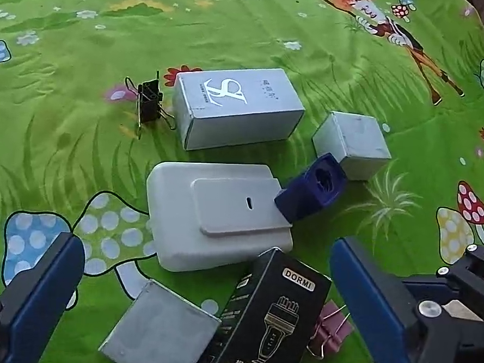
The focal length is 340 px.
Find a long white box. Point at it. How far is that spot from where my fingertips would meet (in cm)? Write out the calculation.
Where the fingertips would meet: pixel (205, 230), depth ≈ 13.1 cm
Long white box: pixel (239, 105), depth ≈ 21.6 cm
Forward = object depth - fingertip depth = 21.6 - 13.1 = 8.5 cm
Right of the fingertips ≈ 2.2 cm
Down from the fingertips ≈ -5.9 cm
Straight-line distance = √(forward² + right² + down²) = √(8.5² + 2.2² + (-5.9)²) = 10.6 cm
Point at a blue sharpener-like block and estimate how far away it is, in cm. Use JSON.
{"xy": [312, 191], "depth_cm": 18.5}
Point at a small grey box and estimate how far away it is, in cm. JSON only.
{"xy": [160, 335], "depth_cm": 13.2}
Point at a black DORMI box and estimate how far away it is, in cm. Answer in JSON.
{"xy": [257, 333], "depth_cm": 13.6}
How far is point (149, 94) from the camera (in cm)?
22.5
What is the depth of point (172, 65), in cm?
27.7
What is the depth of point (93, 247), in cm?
18.0
